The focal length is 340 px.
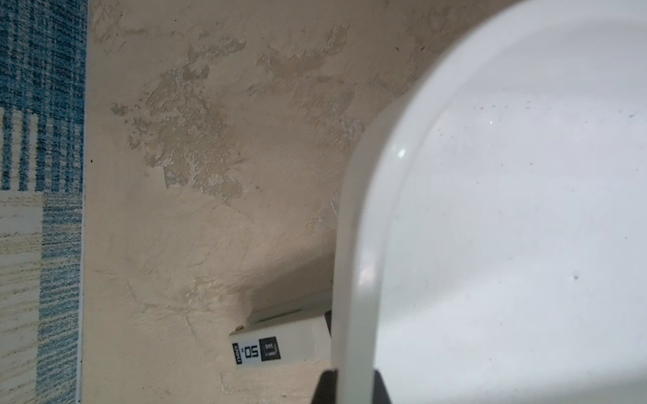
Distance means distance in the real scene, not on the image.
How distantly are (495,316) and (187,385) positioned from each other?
25.4 centimetres

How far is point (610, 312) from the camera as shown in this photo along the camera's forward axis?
14.9 cm

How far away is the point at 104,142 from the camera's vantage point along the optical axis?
0.324 m

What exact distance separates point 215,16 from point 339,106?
0.128m

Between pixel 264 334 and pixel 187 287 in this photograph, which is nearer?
pixel 264 334

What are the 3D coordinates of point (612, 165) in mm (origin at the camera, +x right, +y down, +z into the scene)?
(123, -15, 133)

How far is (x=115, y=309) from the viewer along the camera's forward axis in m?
0.319

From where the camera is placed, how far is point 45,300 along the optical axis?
0.361m

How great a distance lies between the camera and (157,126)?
0.990 feet

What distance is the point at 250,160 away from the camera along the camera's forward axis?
0.270m

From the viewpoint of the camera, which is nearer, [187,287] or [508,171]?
[508,171]

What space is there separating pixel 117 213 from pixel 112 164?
4.1 centimetres

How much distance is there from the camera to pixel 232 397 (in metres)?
0.276

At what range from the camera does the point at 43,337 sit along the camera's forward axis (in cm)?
36.0

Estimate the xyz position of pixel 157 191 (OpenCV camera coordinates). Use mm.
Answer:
(-137, -9, 302)

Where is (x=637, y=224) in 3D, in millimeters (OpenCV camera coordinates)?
(143, 10, 142)

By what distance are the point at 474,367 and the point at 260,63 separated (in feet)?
0.778

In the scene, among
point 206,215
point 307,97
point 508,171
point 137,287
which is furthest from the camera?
point 137,287

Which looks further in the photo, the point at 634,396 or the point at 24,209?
the point at 24,209

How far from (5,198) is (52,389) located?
180mm

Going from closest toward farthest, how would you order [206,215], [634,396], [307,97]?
[634,396], [307,97], [206,215]

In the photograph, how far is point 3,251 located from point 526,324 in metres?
0.419

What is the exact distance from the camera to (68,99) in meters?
0.378
